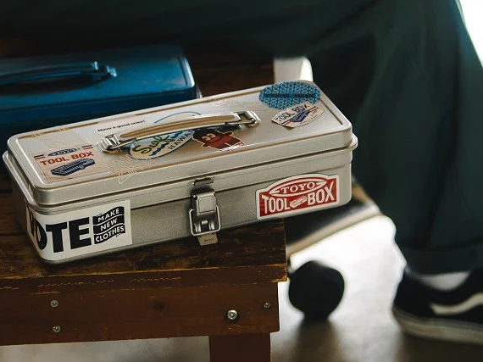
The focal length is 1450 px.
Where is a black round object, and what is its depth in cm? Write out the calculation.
Position in the image: (316, 290)
Endpoints: (311, 261), (321, 320)
Size in pixels = √((321 - 311)² + (320 - 261)²) = 60 px
True size ≈ 6.7 cm
Distance from the camera = focal length · true size / size in pixels = 1450 · 6.7 / 60 = 161.9 cm
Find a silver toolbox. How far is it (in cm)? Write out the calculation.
Position in the image: (179, 171)
Endpoints: (16, 199), (354, 138)
Size in pixels = √((354 - 16)² + (199 - 138)²) = 343 px
True size ≈ 31.6 cm
Distance from the camera = focal length · true size / size in pixels = 1450 · 31.6 / 343 = 133.6 cm
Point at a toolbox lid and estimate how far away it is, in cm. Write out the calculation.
Position in the image: (172, 143)
Endpoints: (9, 169), (345, 118)
Size in pixels = √((345 - 9)² + (169 - 118)²) = 340 px
True size ≈ 31.4 cm
Distance from the camera = focal length · true size / size in pixels = 1450 · 31.4 / 340 = 133.9 cm
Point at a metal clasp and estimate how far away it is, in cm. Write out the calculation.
Position in the image: (204, 215)
Endpoints: (202, 188), (207, 243)
Size in pixels = √((207 - 202)² + (243 - 188)²) = 55 px
True size ≈ 5.0 cm
Distance from the camera = focal length · true size / size in pixels = 1450 · 5.0 / 55 = 131.8 cm
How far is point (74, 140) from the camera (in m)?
1.369
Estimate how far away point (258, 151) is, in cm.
132.9
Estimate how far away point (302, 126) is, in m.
1.364
